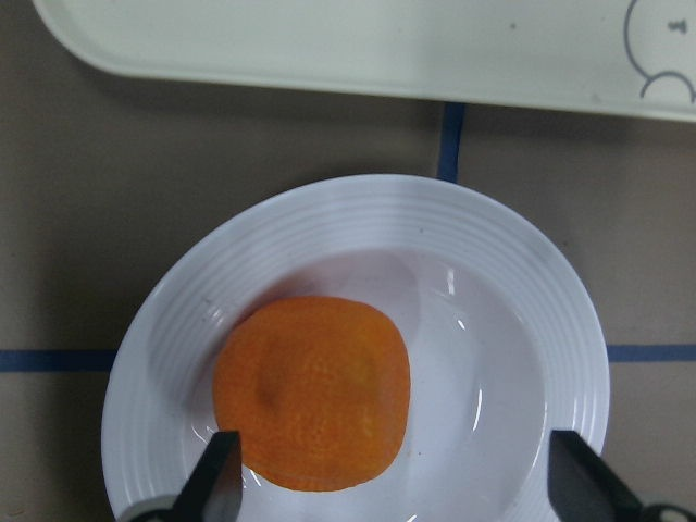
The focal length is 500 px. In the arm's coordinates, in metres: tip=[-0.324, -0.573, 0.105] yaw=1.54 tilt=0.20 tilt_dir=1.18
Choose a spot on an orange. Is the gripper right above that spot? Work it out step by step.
Orange: pixel (312, 377)
Going straight down, the gripper lands at: (364, 394)
Error right in the image ≈ -0.020 m
Error up in the image ≈ 0.007 m
Image right, in the arm's axes = (cos(yaw), sin(yaw)) = (cos(1.54), sin(1.54)) = (0.031, 1.000)
Image up, in the arm's axes = (-sin(yaw), cos(yaw)) = (-1.000, 0.031)
Move = error right × image right + error up × image up = -0.020 × (0.031, 1.000) + 0.007 × (-1.000, 0.031) = (-0.008, -0.020) m
Target = tip + move = (-0.324, -0.573) + (-0.008, -0.020) = (-0.332, -0.593) m
Distance to move = √((-0.008)² + (-0.020)²) = 0.022 m
Lined up (within 0.02 m)? 0.022 ≥ 0.02, so no
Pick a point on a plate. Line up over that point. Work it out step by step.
Plate: pixel (492, 310)
Going straight down, the gripper lands at: (364, 394)
Error right in the image ≈ 0.074 m
Error up in the image ≈ 0.017 m
Image right, in the arm's axes = (cos(yaw), sin(yaw)) = (cos(1.54), sin(1.54)) = (0.031, 1.000)
Image up, in the arm's axes = (-sin(yaw), cos(yaw)) = (-1.000, 0.031)
Move = error right × image right + error up × image up = 0.074 × (0.031, 1.000) + 0.017 × (-1.000, 0.031) = (-0.015, 0.075) m
Target = tip + move = (-0.324, -0.573) + (-0.015, 0.075) = (-0.339, -0.498) m
Distance to move = √((-0.015)² + 0.075²) = 0.076 m
Already lined up (within 0.02 m)? 0.076 ≥ 0.02, so no
